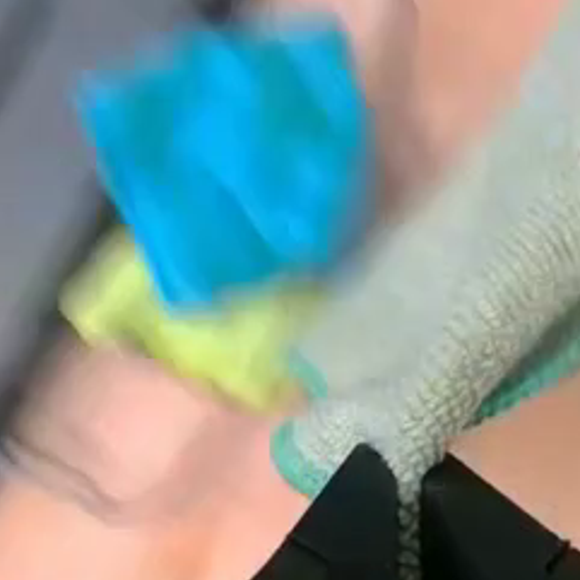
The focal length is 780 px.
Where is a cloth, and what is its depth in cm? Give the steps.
Pixel: (227, 123)
Edges: (112, 198), (368, 115)
Span in pixels = sqrt((368 - 112)^2 + (198 - 115)^2) = 269 px
Physical span ≈ 13.7 cm
Depth = focal length * physical span / span in pixels = 780 * 13.7 / 269 = 39.7 cm
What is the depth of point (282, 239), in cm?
36.1
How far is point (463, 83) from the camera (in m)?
0.418
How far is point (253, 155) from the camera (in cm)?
36.9
